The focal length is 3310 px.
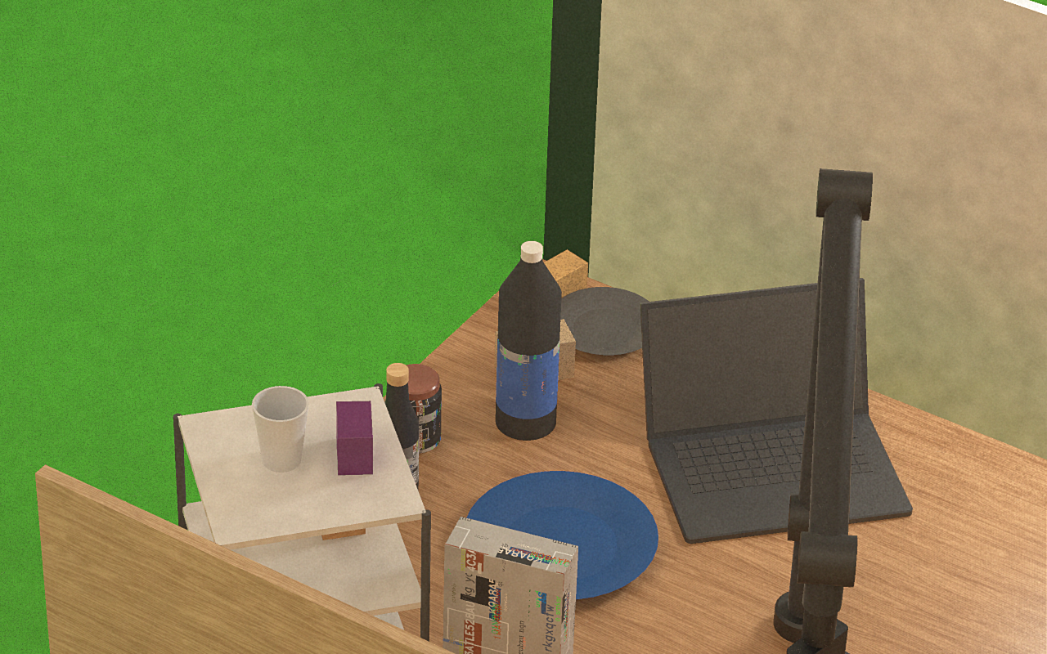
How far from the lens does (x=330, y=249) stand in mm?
6512

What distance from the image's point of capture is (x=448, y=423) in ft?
15.61

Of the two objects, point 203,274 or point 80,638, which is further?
point 203,274

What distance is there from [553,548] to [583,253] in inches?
85.91

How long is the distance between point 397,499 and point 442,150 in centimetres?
270.5

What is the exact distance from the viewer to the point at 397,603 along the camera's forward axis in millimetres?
4219

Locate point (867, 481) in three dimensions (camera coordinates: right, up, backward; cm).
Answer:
(48.4, -21.8, -466.3)

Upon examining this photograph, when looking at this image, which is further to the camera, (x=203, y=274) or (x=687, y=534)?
(x=203, y=274)

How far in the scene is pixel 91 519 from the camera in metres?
4.06

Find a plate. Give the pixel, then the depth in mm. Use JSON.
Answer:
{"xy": [604, 320], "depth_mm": 4956}

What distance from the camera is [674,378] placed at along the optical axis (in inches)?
185.37

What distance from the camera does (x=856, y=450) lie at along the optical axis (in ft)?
15.47

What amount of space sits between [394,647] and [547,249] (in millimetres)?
2602

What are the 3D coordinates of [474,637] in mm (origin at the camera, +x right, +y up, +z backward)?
(-63, -403, -4299)

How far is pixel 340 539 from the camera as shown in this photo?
4315 millimetres

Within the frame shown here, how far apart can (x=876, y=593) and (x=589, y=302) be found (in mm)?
733

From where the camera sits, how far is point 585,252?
635.4cm

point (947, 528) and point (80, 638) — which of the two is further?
point (947, 528)

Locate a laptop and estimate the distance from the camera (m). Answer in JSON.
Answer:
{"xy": [748, 412], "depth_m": 4.745}
